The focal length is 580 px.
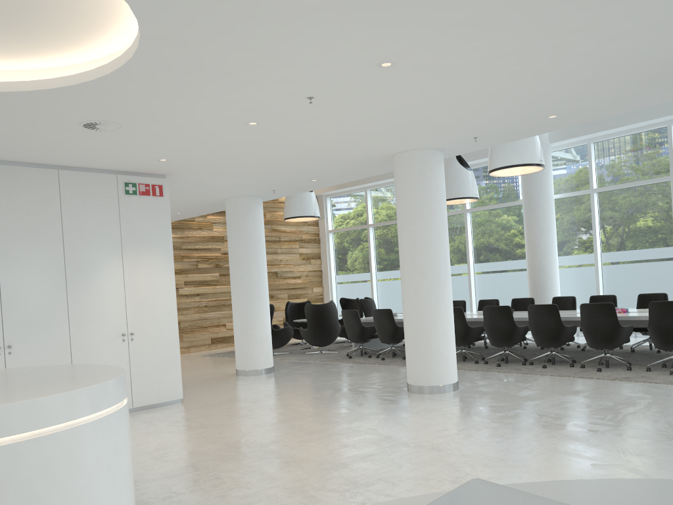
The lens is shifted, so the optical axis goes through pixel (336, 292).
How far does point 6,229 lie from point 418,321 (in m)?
4.95

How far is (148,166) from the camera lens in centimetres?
732

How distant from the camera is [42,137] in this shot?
5.77 meters

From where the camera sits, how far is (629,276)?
40.6 ft

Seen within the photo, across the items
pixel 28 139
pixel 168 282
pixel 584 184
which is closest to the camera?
pixel 28 139

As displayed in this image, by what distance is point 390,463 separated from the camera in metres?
4.64

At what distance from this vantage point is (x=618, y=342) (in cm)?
809

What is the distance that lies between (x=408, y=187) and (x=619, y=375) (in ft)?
12.2

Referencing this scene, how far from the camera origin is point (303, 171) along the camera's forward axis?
27.2 ft

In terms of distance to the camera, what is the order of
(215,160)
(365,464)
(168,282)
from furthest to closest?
1. (168,282)
2. (215,160)
3. (365,464)

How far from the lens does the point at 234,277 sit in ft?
33.1

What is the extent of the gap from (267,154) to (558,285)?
8322 mm

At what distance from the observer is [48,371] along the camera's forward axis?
3871 millimetres

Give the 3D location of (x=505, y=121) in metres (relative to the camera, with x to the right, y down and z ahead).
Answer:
(1.83, -1.86, 6.32)

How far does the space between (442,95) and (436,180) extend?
2159 mm

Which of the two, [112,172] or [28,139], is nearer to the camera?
[28,139]

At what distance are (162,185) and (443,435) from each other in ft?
16.4

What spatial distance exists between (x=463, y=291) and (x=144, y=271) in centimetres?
958

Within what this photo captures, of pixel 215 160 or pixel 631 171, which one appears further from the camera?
pixel 631 171

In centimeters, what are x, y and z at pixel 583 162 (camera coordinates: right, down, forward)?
(548, -290, 1294)

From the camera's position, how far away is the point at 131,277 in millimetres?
7520

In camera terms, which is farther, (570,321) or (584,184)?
(584,184)

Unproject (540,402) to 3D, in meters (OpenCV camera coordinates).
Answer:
(2.26, 1.22, 6.47)
